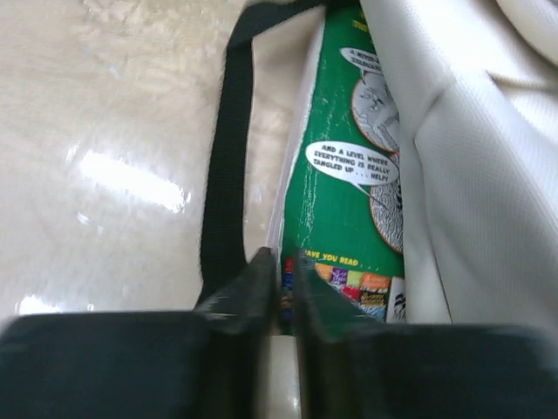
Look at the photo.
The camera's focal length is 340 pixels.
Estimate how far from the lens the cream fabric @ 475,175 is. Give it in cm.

approximately 11.4 cm

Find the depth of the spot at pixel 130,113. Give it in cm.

approximately 16.9 cm

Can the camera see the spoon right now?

no

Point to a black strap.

226,167

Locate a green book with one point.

344,196

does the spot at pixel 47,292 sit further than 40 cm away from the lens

no

